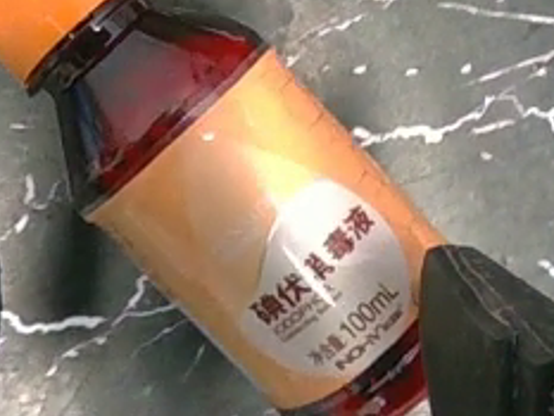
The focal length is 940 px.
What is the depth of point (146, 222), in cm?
14.7
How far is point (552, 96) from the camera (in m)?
0.19
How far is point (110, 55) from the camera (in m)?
0.15
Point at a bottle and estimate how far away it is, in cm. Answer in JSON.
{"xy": [205, 158], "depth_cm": 14.6}
